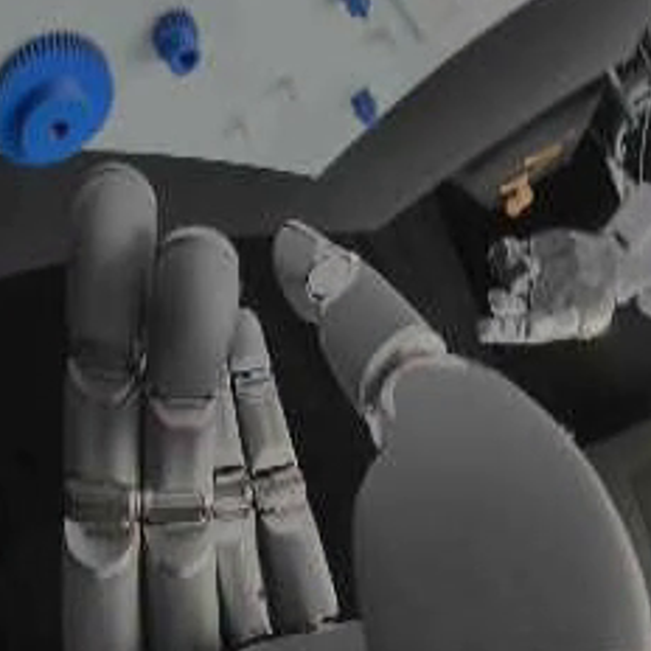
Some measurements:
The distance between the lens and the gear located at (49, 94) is 5.1in.
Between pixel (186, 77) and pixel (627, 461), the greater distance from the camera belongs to pixel (627, 461).
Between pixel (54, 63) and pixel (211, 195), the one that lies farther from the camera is pixel (211, 195).
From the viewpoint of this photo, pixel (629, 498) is 77.7in away.
